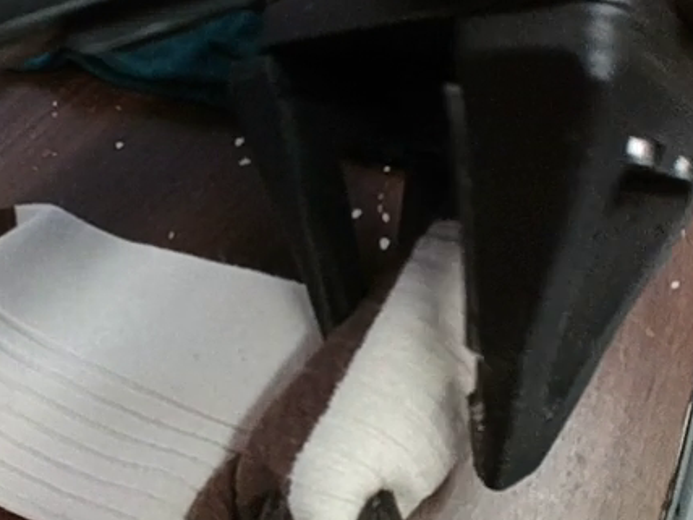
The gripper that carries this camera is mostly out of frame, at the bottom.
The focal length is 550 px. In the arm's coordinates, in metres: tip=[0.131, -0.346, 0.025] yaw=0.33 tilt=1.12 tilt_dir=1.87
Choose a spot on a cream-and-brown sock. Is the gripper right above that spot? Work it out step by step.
Cream-and-brown sock: at (99, 366)
Spot straight below the gripper: (328, 514)
Gap right in the image ≈ -0.057 m
Gap up in the image ≈ 0.035 m
Image right, in the arm's axes = (cos(yaw), sin(yaw)) = (cos(0.33), sin(0.33)) = (0.946, 0.324)
Image up, in the arm's axes = (-sin(yaw), cos(yaw)) = (-0.324, 0.946)
Move = gap right × image right + gap up × image up = -0.057 × (0.946, 0.324) + 0.035 × (-0.324, 0.946) = (-0.065, 0.015) m
Goal = tip + move = (0.131, -0.346) + (-0.065, 0.015) = (0.066, -0.331) m
Distance to move = √((-0.065)² + 0.015²) = 0.067 m
Lined up (within 0.02 m)? 0.067 ≥ 0.02, so no
